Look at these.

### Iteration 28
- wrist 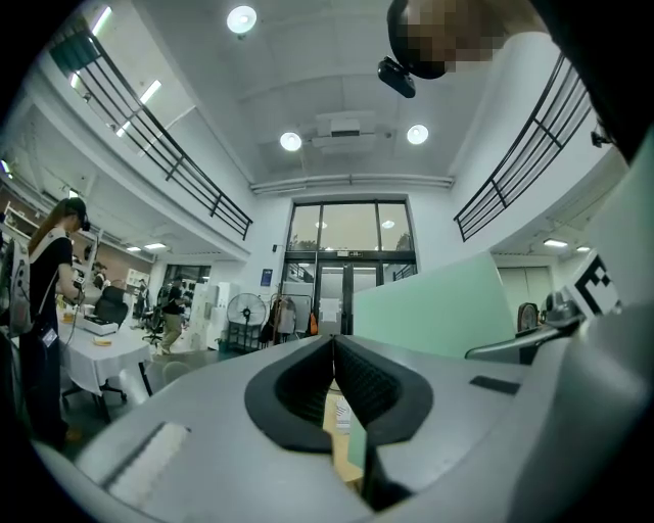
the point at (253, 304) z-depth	3.06 m.
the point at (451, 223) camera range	3.41 m.
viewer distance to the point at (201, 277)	4.27 m.
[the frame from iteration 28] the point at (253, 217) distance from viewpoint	4.36 m.

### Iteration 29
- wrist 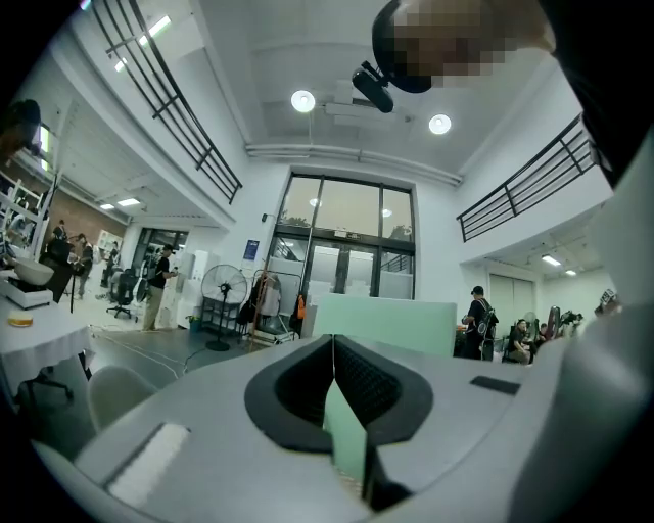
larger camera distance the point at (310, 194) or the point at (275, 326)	The point at (310, 194).
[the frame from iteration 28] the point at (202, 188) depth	2.57 m.
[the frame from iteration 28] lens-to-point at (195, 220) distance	2.33 m.
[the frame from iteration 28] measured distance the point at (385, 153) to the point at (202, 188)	4.79 m.
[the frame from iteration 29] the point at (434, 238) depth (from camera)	3.21 m.
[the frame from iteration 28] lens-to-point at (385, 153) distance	3.83 m.
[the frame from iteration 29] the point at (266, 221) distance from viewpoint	3.26 m.
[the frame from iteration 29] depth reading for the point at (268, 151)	3.45 m.
